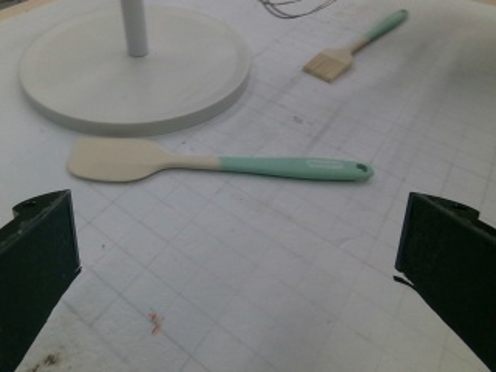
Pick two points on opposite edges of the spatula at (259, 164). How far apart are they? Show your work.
Actual span ≈ 20.8 cm
Endpoints: (69, 158), (371, 168)
Apparent span = √((371 − 69)² + (168 − 158)²) = 302 px
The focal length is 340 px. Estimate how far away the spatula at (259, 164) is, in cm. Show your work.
Depth = focal length × actual span ÷ apparent span = 340 × 20.8 ÷ 302 = 23.4 cm
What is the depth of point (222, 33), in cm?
34.0
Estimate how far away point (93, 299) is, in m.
0.172
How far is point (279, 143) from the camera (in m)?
0.252
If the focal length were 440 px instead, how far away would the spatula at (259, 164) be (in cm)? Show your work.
Depth = focal length × actual span ÷ apparent span = 440 × 20.8 ÷ 302 = 30.3 cm
